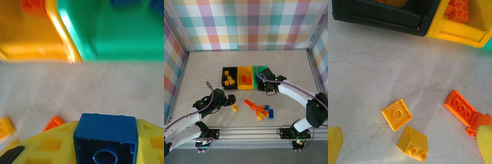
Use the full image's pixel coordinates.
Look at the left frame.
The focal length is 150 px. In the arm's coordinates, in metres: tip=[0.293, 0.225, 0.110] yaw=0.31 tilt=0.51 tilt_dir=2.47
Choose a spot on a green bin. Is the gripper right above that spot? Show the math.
Green bin: at (143, 48)
Spot straight below the gripper: (105, 128)
Offset right in the image ≈ 0.020 m
Offset up in the image ≈ 0.055 m
Image right, in the arm's axes = (cos(yaw), sin(yaw)) = (cos(0.31), sin(0.31)) = (0.952, 0.305)
Image up, in the arm's axes = (-sin(yaw), cos(yaw)) = (-0.305, 0.952)
Move = offset right × image right + offset up × image up = 0.020 × (0.952, 0.305) + 0.055 × (-0.305, 0.952) = (0.002, 0.058) m
New position = tip + move = (0.293, 0.225) + (0.002, 0.058) = (0.295, 0.283) m
Length of the move = √(0.002² + 0.058²) = 0.058 m
Lined up (within 0.02 m)? 0.058 ≥ 0.02, so no
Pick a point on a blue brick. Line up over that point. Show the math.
Blue brick: at (106, 133)
Spot straight below the gripper: (105, 128)
Offset right in the image ≈ 0.005 m
Offset up in the image ≈ 0.005 m, after correcting for the viewing angle (in raw pixels, the point is below the landing spot)
Image right, in the arm's axes = (cos(yaw), sin(yaw)) = (cos(0.31), sin(0.31)) = (0.952, 0.305)
Image up, in the arm's axes = (-sin(yaw), cos(yaw)) = (-0.305, 0.952)
Move = offset right × image right + offset up × image up = 0.005 × (0.952, 0.305) + 0.005 × (-0.305, 0.952) = (0.003, 0.006) m
New position = tip + move = (0.293, 0.225) + (0.003, 0.006) = (0.296, 0.231) m
Length of the move = √(0.003² + 0.006²) = 0.007 m
Lined up before the move (within 0.02 m)? 0.007 < 0.02, so yes
